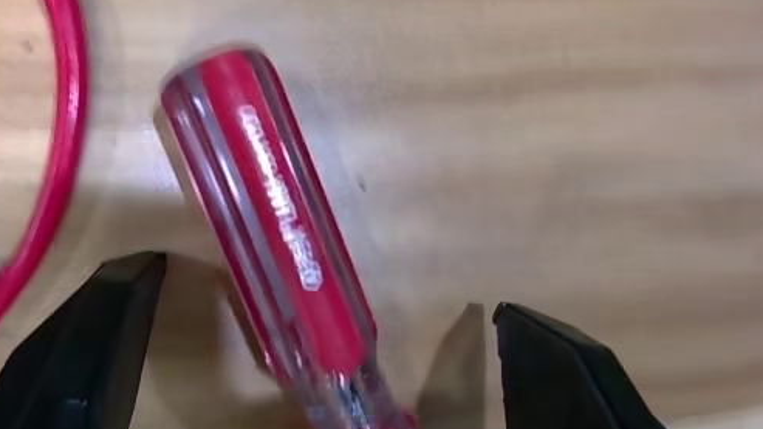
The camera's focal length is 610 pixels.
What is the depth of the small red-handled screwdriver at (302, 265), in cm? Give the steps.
True size ≈ 2.1 cm
Opposite edges: (239, 290), (346, 248)
Apparent size = √((346 − 239)² + (290 − 248)²) = 115 px
Depth = focal length × true size ÷ apparent size = 610 × 2.1 ÷ 115 = 11.1 cm
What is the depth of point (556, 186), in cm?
14.1
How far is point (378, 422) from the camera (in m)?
0.112
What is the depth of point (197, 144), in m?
0.109
